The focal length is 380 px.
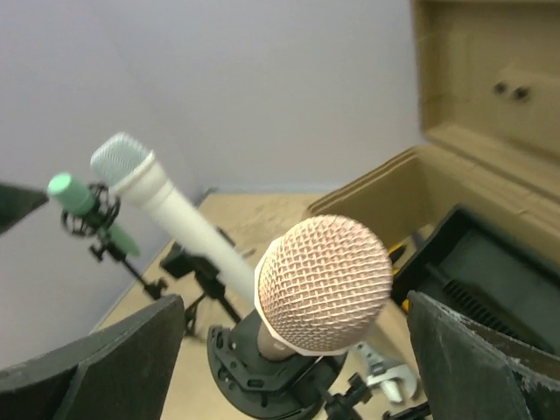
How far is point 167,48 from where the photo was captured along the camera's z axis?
35.12 inches

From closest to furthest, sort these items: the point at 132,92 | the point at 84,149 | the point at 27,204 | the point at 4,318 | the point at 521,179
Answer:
the point at 27,204 < the point at 521,179 < the point at 4,318 < the point at 84,149 < the point at 132,92

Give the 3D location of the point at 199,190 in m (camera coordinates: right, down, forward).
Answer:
(-0.220, -0.054, 1.064)

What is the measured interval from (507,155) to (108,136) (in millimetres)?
860

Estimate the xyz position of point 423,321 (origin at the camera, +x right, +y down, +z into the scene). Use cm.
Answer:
(4.6, 3.6, 11.8)

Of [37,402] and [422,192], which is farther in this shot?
[422,192]

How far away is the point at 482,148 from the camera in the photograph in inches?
19.82

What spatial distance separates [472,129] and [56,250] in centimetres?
86.3

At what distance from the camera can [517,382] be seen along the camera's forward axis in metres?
0.070

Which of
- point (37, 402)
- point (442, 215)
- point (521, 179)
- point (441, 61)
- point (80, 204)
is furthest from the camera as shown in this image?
point (442, 215)

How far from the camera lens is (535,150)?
0.449 metres

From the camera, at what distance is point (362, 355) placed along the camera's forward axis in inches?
21.06

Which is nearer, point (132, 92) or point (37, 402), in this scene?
point (37, 402)

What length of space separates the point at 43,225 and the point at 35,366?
0.884m

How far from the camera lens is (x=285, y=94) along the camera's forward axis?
0.841 meters

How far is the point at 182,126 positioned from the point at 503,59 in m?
0.827

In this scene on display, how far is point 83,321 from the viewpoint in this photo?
915 mm

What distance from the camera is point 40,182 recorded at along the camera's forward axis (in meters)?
0.826

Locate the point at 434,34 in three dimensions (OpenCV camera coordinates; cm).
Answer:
(22.2, -25.2, 53.7)

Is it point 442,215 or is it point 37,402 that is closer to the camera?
point 37,402

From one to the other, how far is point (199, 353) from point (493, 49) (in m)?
0.637

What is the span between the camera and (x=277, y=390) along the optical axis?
0.862 feet

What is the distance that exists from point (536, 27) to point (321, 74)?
1.398 feet
